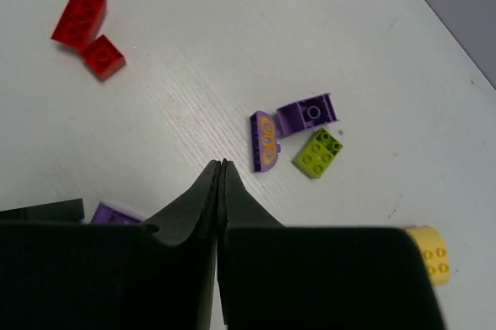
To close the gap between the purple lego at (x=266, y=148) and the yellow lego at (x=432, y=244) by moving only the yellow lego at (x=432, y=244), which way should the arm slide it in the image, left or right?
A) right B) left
B
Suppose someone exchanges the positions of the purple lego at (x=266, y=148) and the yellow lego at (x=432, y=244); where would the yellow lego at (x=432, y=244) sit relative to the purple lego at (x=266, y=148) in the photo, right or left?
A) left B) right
A
